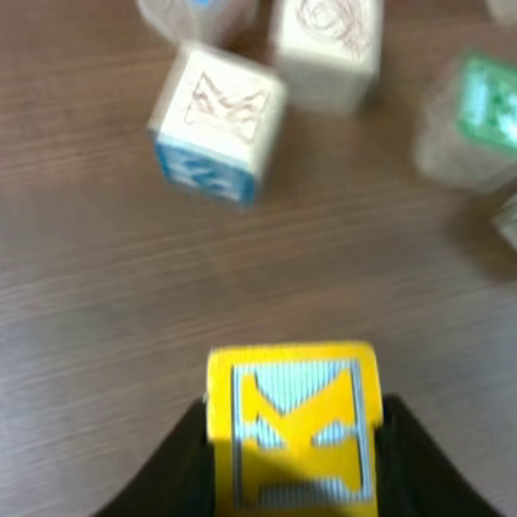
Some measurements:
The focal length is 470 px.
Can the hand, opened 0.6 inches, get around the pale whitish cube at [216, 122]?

Nope.

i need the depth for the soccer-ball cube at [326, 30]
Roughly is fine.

Approximately 6 inches.

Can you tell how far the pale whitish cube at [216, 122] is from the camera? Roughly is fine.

Approximately 5 inches.

